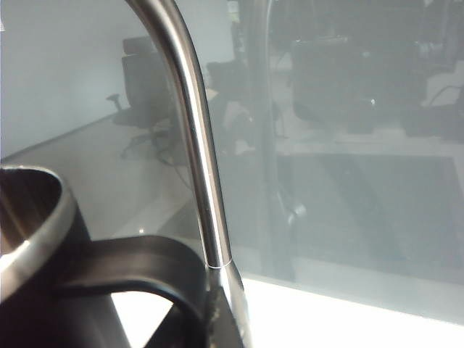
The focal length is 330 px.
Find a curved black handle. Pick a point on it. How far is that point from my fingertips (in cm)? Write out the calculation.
Where the fingertips would meet: pixel (205, 301), depth ≈ 9.6 cm
Curved black handle: pixel (156, 264), depth ≈ 8.1 cm
Ahead = object depth - fingertip depth = 8.1 - 9.6 = -1.5 cm
Right of the fingertips ≈ -1.0 cm
Down from the fingertips ≈ -1.5 cm
Straight-line distance = √(ahead² + right² + down²) = √((-1.5)² + (-1.0)² + (-1.5)²) = 2.3 cm
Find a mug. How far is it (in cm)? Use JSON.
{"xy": [60, 275], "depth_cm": 8.0}
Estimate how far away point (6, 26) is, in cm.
36.5
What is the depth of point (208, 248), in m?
0.29
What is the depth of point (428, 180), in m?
0.27
